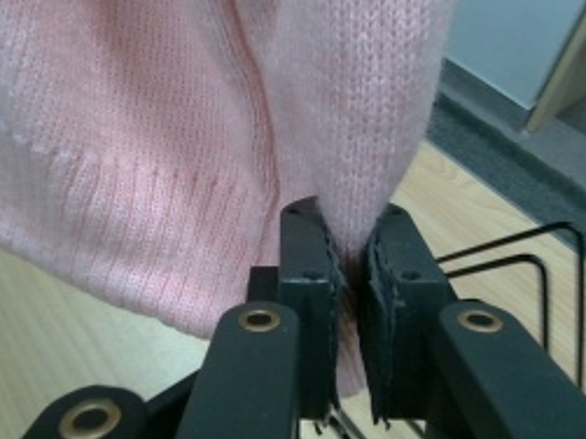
(1) Checking: how far is the surface at (405, 192) from the surface at (162, 358)?
Solution: 24.1cm
(2) Identify the one closer to the camera: the surface at (419, 164) or the surface at (124, 164).
Solution: The surface at (124, 164)
(3) Of the surface at (405, 192) and the surface at (356, 124), which has the smaller depth?
Solution: The surface at (356, 124)
